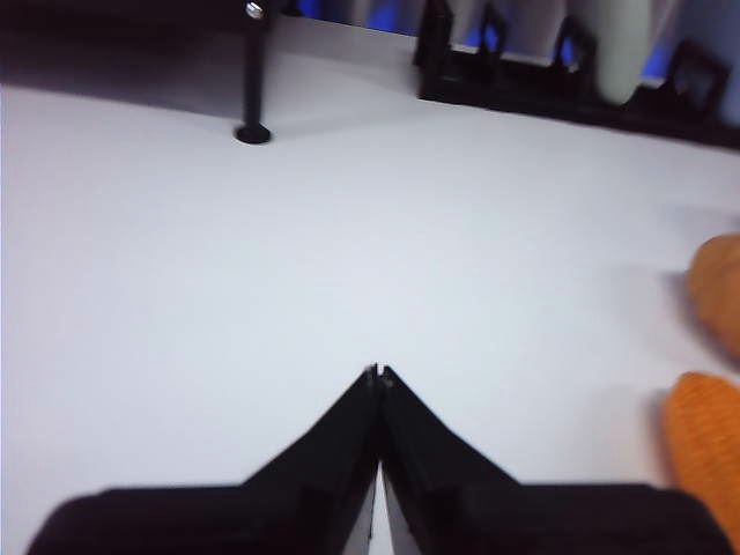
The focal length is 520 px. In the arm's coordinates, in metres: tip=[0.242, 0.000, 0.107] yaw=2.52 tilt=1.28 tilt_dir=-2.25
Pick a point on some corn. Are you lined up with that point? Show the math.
Corn: pixel (708, 452)
Where the gripper would land if it went straight down: below the picture
Offset right in the picture: about 0.145 m
Offset up in the picture: about 0.036 m
Picture right, in the arm's axes = (cos(yaw), sin(yaw)) = (cos(2.52), sin(2.52)) = (-0.813, 0.582)
Picture up, in the arm's axes = (-sin(yaw), cos(yaw)) = (-0.582, -0.813)
Move = offset right * picture right + offset up * picture up = 0.145 * (-0.813, 0.582) + 0.036 * (-0.582, -0.813) = (-0.139, 0.055) m
Goal = tip + move = (0.242, 0.000) + (-0.139, 0.055) = (0.103, 0.055) m
Distance to move = sqrt((-0.139)^2 + 0.055^2) = 0.149 m
Lined up (within 0.02 m)? 0.149 >= 0.02, so no
